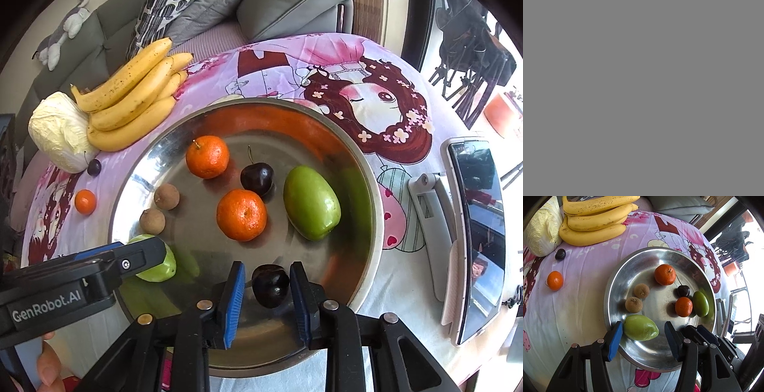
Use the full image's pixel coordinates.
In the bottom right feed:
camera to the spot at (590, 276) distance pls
Roughly 14.3cm.

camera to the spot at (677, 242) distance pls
Roughly 21.8cm.

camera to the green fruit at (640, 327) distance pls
Roughly 11.7cm.

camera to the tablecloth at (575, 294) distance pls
Roughly 13.1cm.

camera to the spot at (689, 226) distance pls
Roughly 27.2cm.

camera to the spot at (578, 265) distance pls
Roughly 14.0cm.

